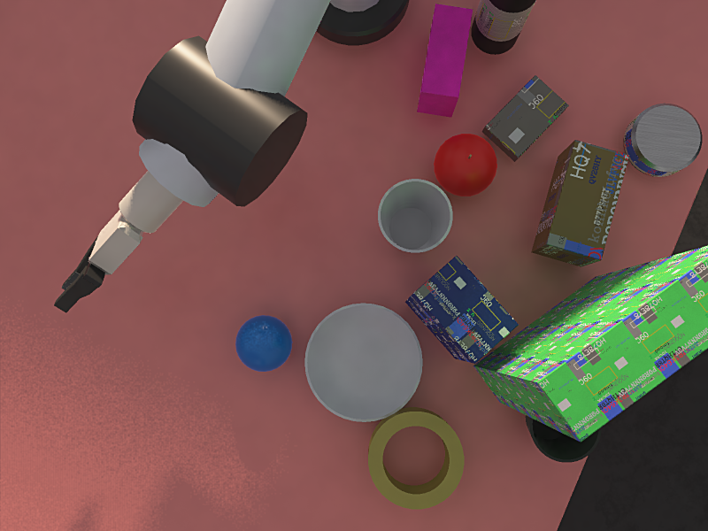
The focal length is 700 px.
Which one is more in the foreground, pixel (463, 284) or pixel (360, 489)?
pixel (463, 284)
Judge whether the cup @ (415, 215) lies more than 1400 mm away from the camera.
No
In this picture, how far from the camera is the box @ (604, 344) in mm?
527
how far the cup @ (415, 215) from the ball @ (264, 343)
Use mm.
245
